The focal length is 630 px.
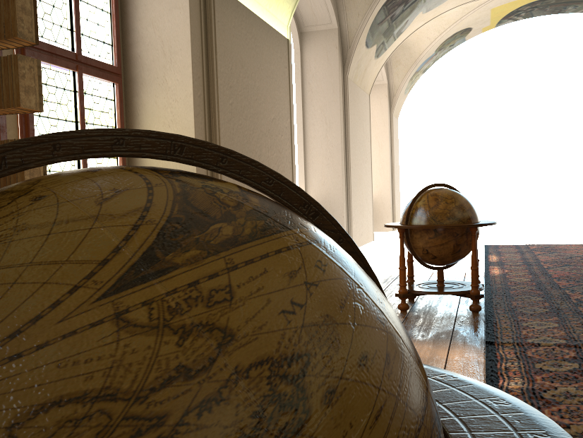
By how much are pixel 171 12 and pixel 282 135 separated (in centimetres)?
328

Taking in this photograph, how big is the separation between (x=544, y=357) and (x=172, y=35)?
5.22m

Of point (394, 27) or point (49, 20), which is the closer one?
point (49, 20)

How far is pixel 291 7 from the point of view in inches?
411

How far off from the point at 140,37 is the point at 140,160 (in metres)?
1.44

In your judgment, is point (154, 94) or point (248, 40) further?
point (248, 40)

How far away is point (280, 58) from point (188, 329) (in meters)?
9.90

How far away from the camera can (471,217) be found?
22.9 feet

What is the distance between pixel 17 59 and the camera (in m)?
3.12

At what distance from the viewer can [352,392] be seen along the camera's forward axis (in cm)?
64

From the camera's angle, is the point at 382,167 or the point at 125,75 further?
the point at 382,167

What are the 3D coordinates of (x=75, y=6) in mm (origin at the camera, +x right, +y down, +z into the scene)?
(-2229, -2199, 6500)

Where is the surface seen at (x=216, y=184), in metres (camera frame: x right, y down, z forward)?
(-0.10, -0.05, 0.83)

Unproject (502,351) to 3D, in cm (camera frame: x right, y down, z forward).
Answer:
(172, 107, 507)

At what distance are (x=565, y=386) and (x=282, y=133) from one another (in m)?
6.78

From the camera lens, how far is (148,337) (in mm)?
573

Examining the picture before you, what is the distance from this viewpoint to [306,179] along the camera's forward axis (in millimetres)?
15036

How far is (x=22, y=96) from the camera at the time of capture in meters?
3.15

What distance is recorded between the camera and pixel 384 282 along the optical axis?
9.44 metres

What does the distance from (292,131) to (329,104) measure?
14.4 feet

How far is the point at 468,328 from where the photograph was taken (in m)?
6.07

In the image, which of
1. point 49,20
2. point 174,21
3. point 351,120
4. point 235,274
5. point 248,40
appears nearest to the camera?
point 235,274

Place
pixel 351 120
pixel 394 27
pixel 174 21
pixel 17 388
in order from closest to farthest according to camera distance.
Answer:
pixel 17 388 < pixel 174 21 < pixel 351 120 < pixel 394 27
